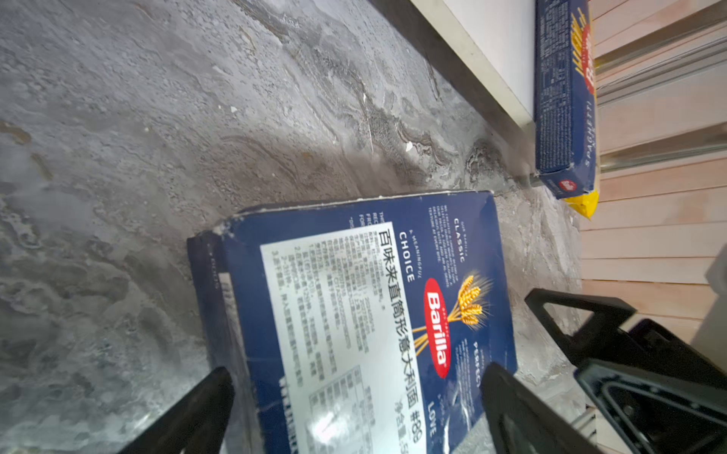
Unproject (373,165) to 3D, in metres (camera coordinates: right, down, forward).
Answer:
(0.013, -0.053, 0.214)

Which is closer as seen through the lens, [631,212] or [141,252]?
[141,252]

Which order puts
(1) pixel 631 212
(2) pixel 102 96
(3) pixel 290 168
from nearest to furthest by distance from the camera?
(2) pixel 102 96
(3) pixel 290 168
(1) pixel 631 212

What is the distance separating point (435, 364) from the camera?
13.4 cm

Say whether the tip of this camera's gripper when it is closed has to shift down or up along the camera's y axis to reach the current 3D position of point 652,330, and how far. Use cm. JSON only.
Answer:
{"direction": "down", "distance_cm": 2.0}

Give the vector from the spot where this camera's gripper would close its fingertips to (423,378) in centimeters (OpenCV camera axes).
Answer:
(3.3, 1.8, 3.1)

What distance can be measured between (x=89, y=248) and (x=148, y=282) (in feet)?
0.09

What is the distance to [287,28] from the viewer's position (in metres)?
0.17

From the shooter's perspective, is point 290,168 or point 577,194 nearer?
point 290,168

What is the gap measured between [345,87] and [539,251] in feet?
1.36

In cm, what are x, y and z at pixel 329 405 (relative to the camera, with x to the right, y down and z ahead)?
(-1.0, 5.9, 9.3)

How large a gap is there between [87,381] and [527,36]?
0.43 meters

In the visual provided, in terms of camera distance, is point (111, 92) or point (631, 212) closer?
point (111, 92)

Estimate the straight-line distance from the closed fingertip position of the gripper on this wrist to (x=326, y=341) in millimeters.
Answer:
17

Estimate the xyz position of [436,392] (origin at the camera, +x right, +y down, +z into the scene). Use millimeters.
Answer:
(41, 77, 131)

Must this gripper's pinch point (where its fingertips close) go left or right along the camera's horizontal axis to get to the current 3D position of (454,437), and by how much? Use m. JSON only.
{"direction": "right", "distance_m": 0.054}

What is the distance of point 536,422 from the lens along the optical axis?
0.07m

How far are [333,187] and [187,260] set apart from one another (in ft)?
0.33

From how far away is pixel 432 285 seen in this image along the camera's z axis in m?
0.14

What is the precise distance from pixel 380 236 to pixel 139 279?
0.12 m

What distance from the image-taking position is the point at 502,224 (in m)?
0.35

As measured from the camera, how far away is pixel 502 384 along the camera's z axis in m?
0.08

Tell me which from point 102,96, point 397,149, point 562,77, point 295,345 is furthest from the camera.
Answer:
point 562,77

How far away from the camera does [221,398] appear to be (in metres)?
0.09

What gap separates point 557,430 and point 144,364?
0.16 metres

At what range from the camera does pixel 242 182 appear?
0.494ft

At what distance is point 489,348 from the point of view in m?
0.17
